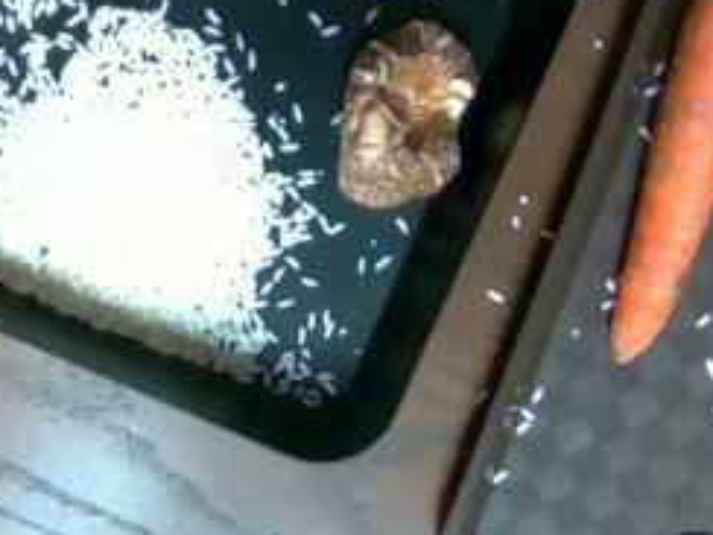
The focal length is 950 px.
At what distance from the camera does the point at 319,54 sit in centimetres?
33.3

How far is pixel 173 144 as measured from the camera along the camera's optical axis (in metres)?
0.329

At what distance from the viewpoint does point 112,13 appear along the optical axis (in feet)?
1.064

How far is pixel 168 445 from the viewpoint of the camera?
336mm

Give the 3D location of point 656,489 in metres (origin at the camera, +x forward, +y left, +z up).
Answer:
(0.355, -0.103, -0.078)

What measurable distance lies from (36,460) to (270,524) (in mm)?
87

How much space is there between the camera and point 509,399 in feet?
1.137

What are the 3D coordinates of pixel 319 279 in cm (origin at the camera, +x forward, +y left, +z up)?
(33.7, 1.4, -0.4)

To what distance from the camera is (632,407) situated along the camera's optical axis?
35.3 cm

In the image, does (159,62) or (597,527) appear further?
(597,527)

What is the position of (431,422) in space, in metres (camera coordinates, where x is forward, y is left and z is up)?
(0.346, -0.025, -0.055)

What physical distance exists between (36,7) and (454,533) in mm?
238

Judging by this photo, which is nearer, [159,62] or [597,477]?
[159,62]

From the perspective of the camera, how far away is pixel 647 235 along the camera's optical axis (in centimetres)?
33.9

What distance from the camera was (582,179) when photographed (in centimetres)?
34.5

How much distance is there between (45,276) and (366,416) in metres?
0.122

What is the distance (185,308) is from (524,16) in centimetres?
15.4

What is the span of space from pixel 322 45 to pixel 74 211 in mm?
105

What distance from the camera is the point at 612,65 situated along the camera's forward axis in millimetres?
347

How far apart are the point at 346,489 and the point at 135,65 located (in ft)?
0.551
